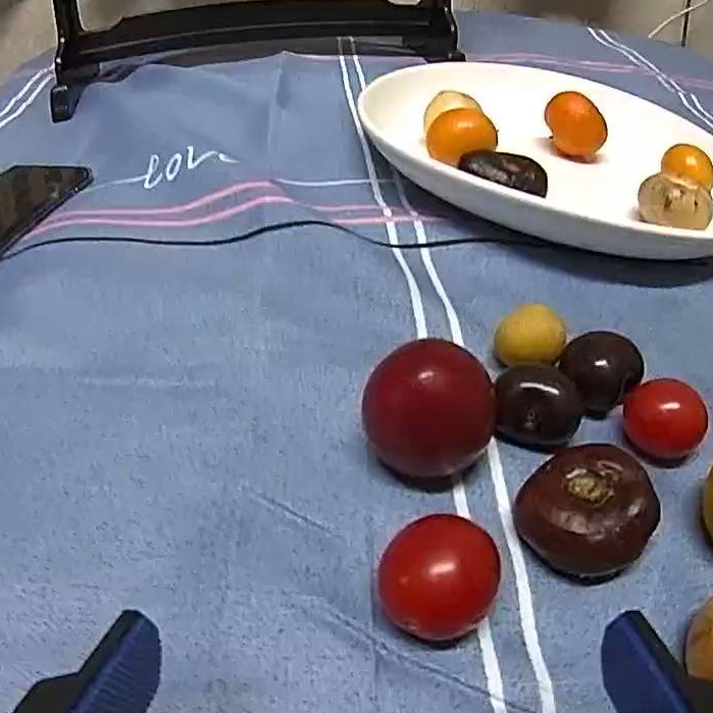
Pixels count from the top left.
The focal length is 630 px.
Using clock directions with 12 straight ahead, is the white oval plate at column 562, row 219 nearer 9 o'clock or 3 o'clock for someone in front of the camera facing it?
9 o'clock
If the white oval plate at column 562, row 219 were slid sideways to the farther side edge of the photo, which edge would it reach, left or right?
left
